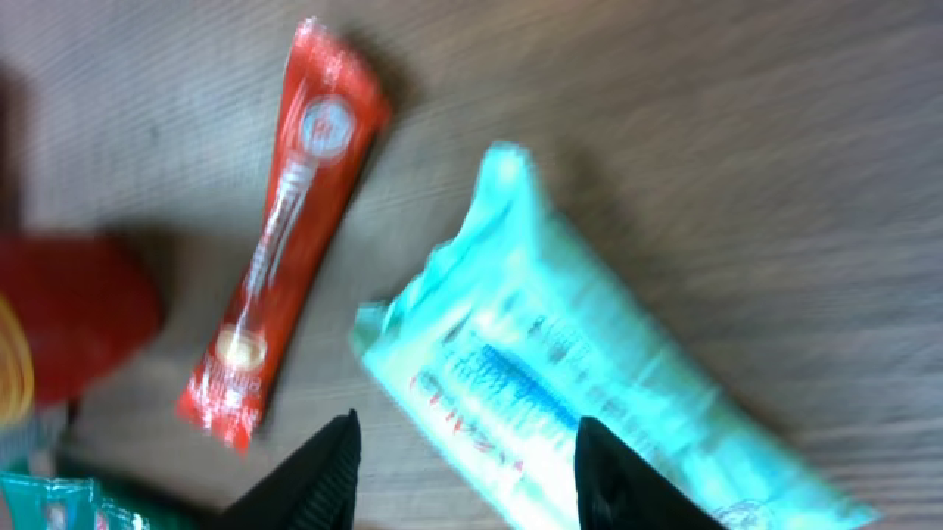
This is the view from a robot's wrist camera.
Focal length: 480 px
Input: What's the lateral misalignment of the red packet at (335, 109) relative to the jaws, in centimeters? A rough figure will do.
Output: left by 4 centimeters
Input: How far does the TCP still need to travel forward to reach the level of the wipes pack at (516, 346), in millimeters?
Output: 23 millimeters
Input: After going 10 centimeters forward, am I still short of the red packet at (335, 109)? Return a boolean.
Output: false
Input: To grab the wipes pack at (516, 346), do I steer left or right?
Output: right
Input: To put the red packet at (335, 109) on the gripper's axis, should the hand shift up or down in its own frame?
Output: up
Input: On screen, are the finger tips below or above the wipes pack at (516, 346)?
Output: below
